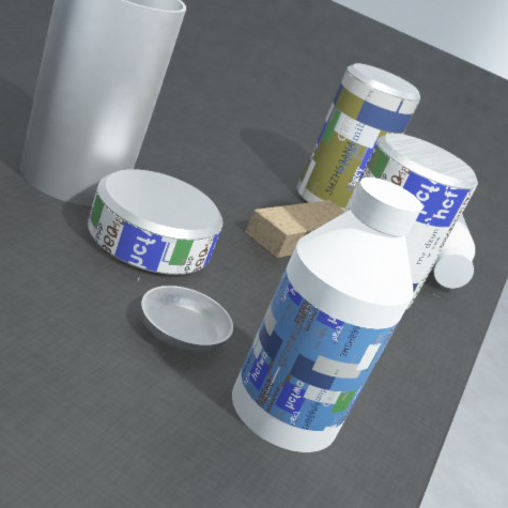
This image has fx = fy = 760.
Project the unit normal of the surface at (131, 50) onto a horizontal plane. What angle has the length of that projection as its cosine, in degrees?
1
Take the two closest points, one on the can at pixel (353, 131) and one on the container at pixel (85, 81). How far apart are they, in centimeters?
16.8
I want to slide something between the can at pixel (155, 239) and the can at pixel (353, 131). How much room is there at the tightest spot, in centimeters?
15.4
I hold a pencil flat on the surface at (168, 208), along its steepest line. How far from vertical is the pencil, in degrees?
90
